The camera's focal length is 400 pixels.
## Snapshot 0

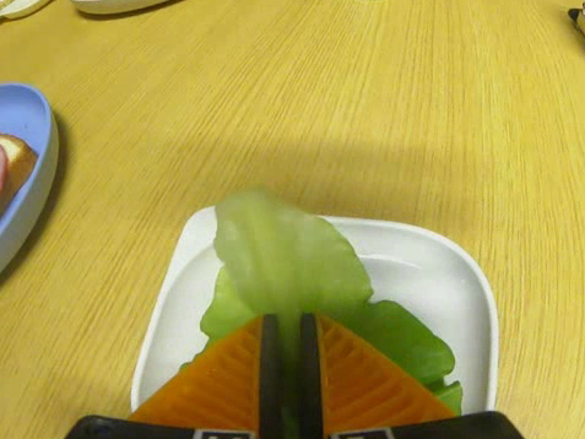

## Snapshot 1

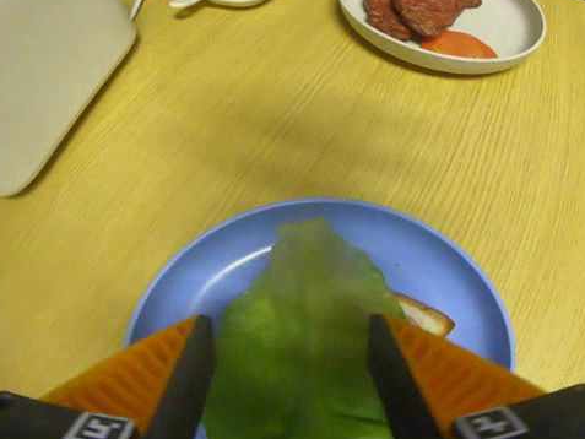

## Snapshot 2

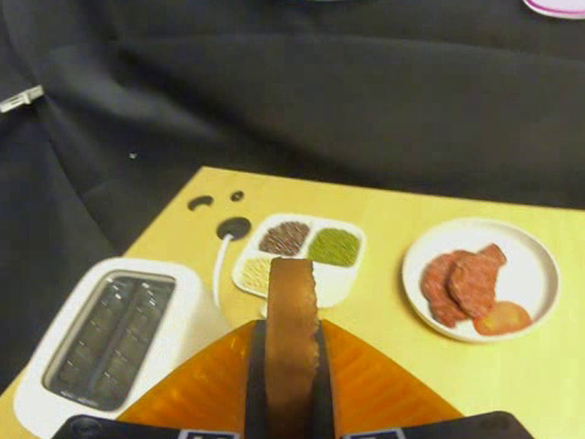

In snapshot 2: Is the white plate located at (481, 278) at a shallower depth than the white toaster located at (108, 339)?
nope
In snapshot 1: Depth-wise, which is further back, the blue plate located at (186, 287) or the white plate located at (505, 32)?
the white plate
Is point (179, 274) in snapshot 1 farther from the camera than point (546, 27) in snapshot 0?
nope
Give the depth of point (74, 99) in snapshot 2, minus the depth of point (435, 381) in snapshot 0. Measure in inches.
21.8 in
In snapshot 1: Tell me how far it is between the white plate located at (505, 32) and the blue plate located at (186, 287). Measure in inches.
14.3 in
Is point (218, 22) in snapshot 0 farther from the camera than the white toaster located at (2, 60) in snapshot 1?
yep
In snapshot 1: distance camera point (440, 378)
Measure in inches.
4.1 in
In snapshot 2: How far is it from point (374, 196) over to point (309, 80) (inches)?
9.1 in
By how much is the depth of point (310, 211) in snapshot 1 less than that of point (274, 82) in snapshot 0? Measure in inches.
1.6 in
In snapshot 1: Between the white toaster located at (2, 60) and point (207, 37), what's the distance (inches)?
7.7 in
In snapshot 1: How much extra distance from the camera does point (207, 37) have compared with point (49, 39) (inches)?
4.2 in
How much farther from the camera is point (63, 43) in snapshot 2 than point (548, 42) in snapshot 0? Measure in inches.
13.1 in
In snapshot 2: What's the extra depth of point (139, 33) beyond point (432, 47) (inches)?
4.7 in
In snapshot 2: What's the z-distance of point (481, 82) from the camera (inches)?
18.9 in
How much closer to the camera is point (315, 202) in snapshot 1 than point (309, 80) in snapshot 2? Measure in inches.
13.6 in
